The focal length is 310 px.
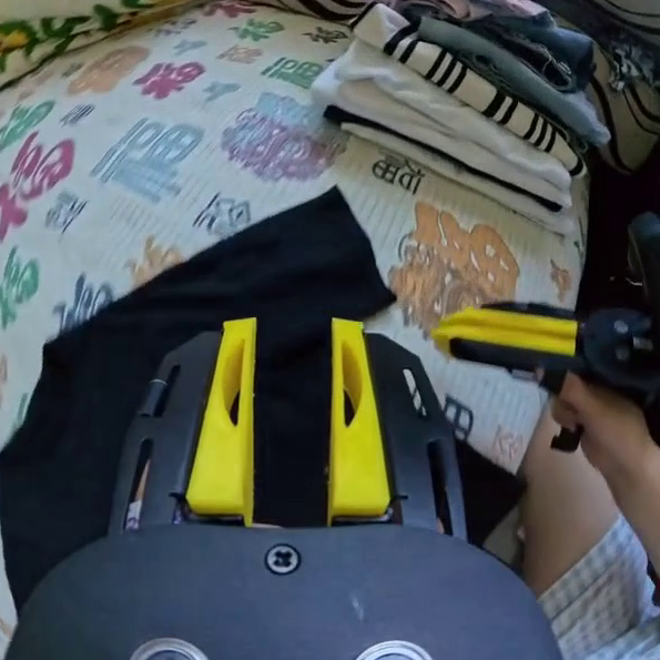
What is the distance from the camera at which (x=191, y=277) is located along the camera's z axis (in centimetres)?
33.4

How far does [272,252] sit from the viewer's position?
1.163 ft

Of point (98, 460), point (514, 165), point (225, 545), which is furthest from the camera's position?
point (514, 165)

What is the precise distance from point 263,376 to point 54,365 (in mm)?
266

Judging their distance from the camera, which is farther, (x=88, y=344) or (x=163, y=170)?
(x=163, y=170)

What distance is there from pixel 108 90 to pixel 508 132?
28.51 inches

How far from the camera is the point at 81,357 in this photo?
293 millimetres

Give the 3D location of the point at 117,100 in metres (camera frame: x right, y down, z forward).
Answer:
(-0.391, -0.437, 0.397)

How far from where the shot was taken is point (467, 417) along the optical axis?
1.146ft

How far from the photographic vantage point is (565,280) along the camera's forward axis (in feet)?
1.385

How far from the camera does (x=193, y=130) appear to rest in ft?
1.292

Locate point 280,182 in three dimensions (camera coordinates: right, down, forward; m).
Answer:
(-0.064, -0.198, 0.387)

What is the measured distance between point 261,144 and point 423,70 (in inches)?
9.87

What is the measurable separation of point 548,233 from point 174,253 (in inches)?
22.36

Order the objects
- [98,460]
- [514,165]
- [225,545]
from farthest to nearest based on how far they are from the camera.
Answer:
[514,165] → [98,460] → [225,545]

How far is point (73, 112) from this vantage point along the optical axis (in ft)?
1.255

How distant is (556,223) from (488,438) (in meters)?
0.351

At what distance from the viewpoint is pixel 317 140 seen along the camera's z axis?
0.413m

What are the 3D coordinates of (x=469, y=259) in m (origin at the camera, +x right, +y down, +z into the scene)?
(0.191, -0.093, 0.397)

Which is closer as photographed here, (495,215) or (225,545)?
(225,545)

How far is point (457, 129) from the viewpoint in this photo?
13.83 inches

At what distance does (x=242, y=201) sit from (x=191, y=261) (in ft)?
0.349
